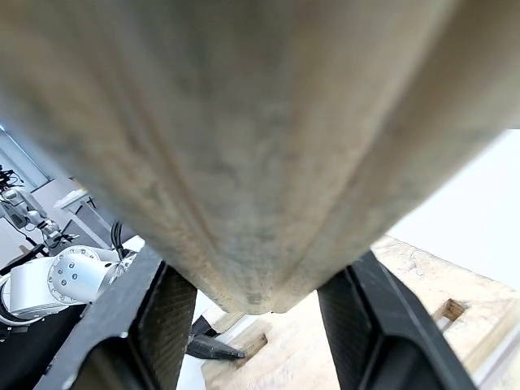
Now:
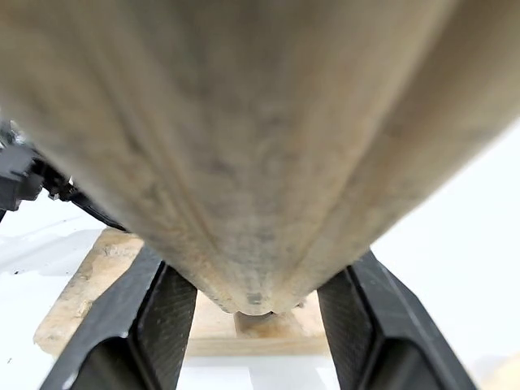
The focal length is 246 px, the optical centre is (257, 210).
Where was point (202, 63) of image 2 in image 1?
on the gripper
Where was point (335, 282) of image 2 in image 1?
on the gripper
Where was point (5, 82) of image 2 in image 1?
on the gripper
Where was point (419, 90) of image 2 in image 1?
on the gripper
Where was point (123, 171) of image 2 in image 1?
on the gripper
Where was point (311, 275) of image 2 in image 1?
on the gripper
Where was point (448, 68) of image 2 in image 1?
on the gripper
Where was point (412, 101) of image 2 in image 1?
on the gripper
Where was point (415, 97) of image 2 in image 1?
on the gripper
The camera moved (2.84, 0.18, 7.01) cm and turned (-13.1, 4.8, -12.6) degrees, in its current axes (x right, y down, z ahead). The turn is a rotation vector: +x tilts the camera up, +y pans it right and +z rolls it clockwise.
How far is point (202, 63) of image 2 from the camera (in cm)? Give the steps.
Same point in image 1: it moves with the camera, so can't triangulate
Depth ≈ 2.9 cm
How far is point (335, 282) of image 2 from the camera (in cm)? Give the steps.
Same point in image 1: it moves with the camera, so can't triangulate
Depth ≈ 6.9 cm
